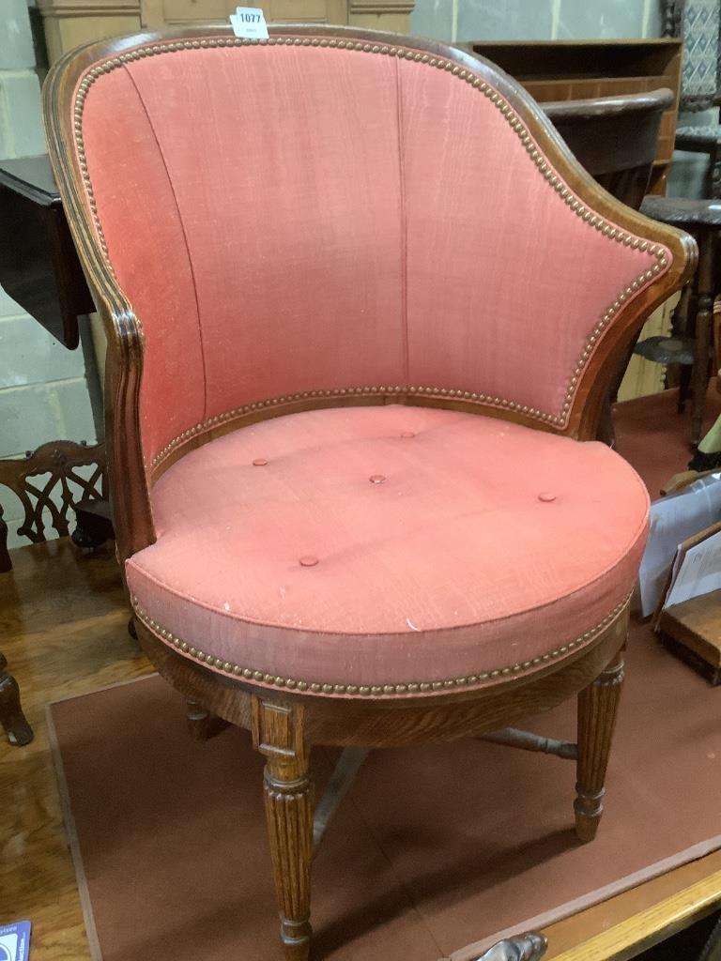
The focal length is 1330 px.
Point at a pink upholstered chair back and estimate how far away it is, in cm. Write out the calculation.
Location: (339, 229)
Edges: (80, 166), (637, 296)
Span in pixels = √((637 - 80)² + (296 - 166)²) = 572 px
Physical span ≈ 58.6 cm
Distance = focal length · physical span / span in pixels = 1330 · 58.6 / 572 = 136.3 cm
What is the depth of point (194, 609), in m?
1.113
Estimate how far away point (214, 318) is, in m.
1.340
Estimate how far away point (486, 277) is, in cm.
138.0
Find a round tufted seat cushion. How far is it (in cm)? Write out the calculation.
Location: (389, 551)
Edges: (127, 562), (642, 535)
Span in pixels = √((642 - 127)² + (562 - 535)²) = 516 px
Physical span ≈ 45.0 cm
Distance = focal length · physical span / span in pixels = 1330 · 45.0 / 516 = 116.0 cm
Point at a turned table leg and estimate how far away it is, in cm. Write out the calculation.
Location: (703, 330)
Edges: (695, 444), (709, 231)
Span in pixels = √((709 - 695)² + (444 - 231)²) = 213 px
Physical span ≈ 35.7 cm
Distance = focal length · physical span / span in pixels = 1330 · 35.7 / 213 = 222.9 cm
